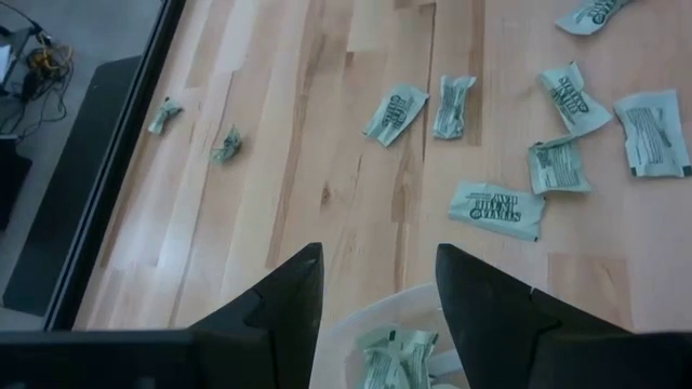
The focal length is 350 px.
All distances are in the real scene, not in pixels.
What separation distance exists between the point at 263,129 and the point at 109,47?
272.2 cm

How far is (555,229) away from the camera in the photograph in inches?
9.16

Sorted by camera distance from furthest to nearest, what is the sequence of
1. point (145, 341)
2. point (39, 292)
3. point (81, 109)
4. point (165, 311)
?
point (81, 109)
point (39, 292)
point (165, 311)
point (145, 341)

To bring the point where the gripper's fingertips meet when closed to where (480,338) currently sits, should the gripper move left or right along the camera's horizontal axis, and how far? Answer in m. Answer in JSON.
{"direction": "right", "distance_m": 0.019}

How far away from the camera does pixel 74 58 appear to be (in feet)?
8.24

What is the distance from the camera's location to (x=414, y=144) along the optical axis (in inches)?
11.49

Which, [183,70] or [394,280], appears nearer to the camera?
[394,280]

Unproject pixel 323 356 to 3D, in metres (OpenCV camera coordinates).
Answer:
(-0.019, 0.119, 0.263)

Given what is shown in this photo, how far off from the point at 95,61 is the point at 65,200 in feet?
3.52

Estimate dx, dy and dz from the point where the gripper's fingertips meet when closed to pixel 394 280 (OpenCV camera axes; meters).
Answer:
(0.024, 0.043, 0.153)

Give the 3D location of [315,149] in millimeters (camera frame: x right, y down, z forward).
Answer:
(-32, -45, 328)

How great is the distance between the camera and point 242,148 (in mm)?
363

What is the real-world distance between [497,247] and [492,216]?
2.2cm

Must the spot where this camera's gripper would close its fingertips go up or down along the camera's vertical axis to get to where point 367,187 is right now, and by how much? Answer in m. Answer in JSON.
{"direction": "up", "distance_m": 0.028}

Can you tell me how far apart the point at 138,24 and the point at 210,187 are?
2619 mm

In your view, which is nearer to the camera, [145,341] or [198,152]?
[145,341]

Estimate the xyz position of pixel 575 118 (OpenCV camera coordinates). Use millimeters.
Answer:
(162, -57, 247)

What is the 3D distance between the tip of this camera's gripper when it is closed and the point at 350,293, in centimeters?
17.1

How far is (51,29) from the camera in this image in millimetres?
2796

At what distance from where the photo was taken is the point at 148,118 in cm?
44.0

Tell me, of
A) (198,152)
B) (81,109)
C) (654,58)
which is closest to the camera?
(654,58)

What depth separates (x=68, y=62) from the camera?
251.6 cm

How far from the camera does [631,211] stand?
0.723 feet

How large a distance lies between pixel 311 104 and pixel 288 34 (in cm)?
10.9

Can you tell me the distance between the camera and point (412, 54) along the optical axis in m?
0.32

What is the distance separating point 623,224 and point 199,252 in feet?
1.13

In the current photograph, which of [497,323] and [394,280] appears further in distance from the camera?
[394,280]
